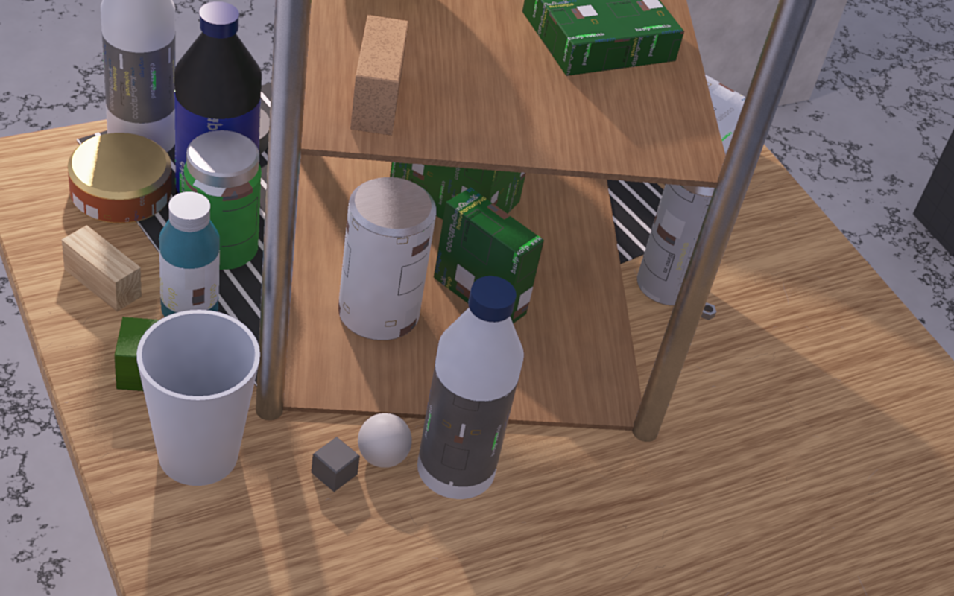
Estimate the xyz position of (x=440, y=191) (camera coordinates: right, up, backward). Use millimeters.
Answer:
(-31, 92, -1232)

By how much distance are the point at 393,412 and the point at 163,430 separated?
0.615 feet

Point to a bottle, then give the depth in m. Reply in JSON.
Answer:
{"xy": [472, 394], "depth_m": 0.968}

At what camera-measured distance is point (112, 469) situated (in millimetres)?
1027

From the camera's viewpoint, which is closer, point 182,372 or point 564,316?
point 182,372

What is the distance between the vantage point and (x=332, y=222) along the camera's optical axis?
1.231 meters

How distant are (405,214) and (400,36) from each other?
17.9 centimetres

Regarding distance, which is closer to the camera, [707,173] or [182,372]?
[707,173]

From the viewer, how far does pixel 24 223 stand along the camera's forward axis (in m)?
1.187

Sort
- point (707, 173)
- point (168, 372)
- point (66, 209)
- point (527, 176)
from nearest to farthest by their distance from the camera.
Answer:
point (707, 173) → point (168, 372) → point (66, 209) → point (527, 176)

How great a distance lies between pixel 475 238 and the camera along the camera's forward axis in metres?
1.136

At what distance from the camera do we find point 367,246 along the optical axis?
3.506ft

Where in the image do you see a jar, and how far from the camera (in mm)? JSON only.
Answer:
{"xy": [228, 191], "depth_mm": 1115}

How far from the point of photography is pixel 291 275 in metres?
0.976

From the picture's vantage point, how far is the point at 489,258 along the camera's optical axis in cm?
113.6

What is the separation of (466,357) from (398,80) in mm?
191

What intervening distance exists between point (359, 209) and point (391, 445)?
0.177m

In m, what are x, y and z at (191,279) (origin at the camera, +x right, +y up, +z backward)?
(-0.218, 0.014, -1.092)

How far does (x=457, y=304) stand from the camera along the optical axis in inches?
46.57
